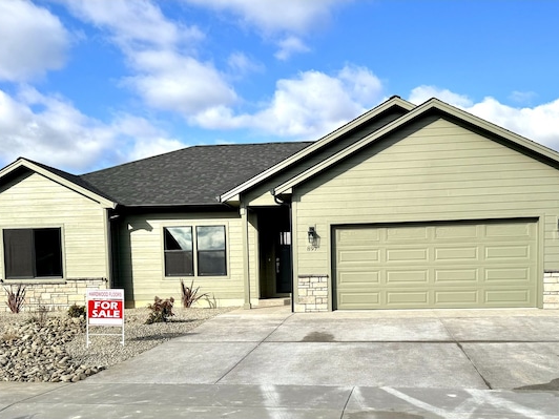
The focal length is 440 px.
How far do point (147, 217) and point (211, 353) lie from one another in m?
7.19

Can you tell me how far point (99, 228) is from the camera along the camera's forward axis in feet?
44.4

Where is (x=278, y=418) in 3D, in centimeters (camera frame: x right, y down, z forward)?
(-1, 225, 478)

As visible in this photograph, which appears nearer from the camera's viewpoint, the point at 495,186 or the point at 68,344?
the point at 68,344

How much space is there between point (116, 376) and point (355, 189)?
23.7 feet

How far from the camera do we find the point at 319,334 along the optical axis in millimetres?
8923

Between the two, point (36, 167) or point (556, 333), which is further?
point (36, 167)

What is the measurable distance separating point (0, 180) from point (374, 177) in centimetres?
1133

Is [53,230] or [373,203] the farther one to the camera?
[53,230]

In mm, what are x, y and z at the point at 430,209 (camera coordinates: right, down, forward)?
(3788, 0, 11239)

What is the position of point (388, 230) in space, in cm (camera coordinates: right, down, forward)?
(280, 54, 1150)

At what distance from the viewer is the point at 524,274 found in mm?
11087

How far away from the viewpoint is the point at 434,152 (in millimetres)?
11233

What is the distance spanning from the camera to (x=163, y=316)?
1114 centimetres

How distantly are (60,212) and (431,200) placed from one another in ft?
35.8

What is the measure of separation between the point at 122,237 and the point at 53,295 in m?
2.72

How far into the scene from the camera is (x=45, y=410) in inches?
209

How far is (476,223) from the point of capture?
11.2 m

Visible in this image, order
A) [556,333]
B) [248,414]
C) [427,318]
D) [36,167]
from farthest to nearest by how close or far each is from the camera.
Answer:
[36,167]
[427,318]
[556,333]
[248,414]

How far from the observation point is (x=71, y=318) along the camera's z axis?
11035 mm

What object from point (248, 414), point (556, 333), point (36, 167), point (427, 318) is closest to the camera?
point (248, 414)

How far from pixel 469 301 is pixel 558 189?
136 inches

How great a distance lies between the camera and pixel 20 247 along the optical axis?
45.3ft
